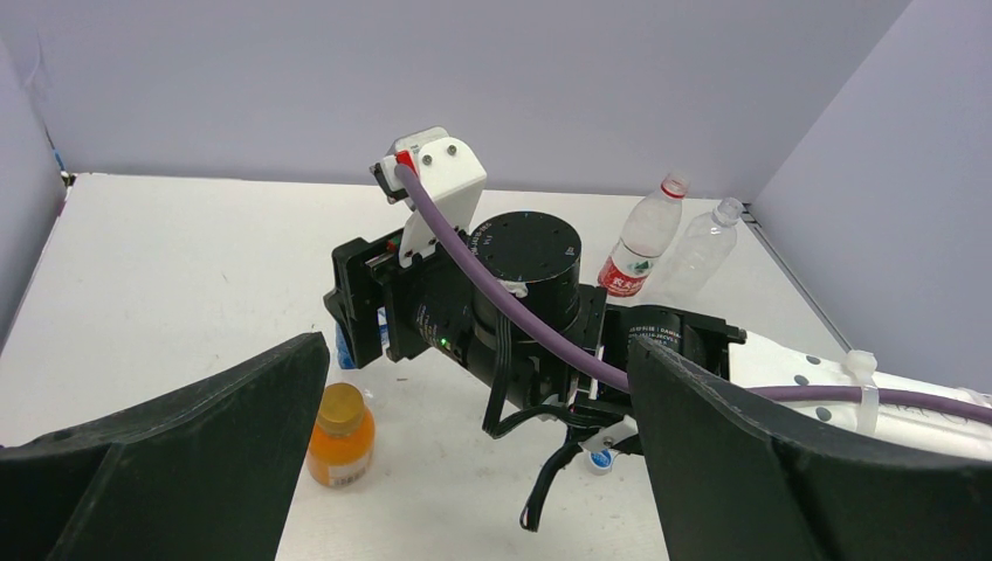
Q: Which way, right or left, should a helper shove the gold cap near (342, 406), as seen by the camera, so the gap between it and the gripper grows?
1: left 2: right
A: 1
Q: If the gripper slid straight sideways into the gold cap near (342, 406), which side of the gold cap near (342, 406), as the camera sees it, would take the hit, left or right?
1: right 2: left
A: 1
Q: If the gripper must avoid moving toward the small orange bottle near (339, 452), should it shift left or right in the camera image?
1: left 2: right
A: 2
